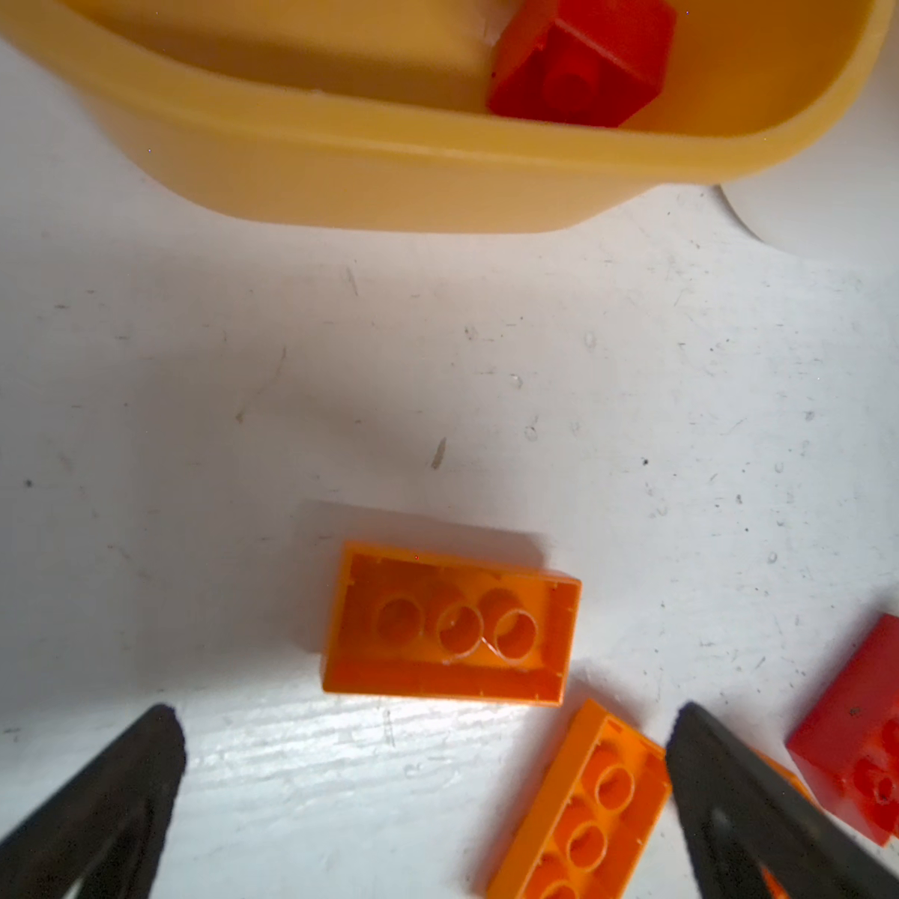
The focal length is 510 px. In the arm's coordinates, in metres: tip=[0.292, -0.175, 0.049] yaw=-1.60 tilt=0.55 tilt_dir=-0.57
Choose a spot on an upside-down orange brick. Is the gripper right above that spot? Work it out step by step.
Upside-down orange brick: pixel (449, 626)
Where the gripper would land: (380, 664)
Gap right in the image ≈ 0.019 m
Gap up in the image ≈ 0.006 m
Image right, in the arm's axes = (cos(yaw), sin(yaw)) = (cos(-1.60), sin(-1.60)) = (-0.029, -1.000)
Image up, in the arm's axes = (-sin(yaw), cos(yaw)) = (1.000, -0.029)
Move = gap right × image right + gap up × image up = 0.019 × (-0.029, -1.000) + 0.006 × (1.000, -0.029) = (0.005, -0.019) m
New position = tip + move = (0.292, -0.175) + (0.005, -0.019) = (0.297, -0.194) m
Distance to move = √(0.005² + (-0.019)²) = 0.01965 m
Lined up (within 0.02 m)? 0.01965 < 0.02, so yes
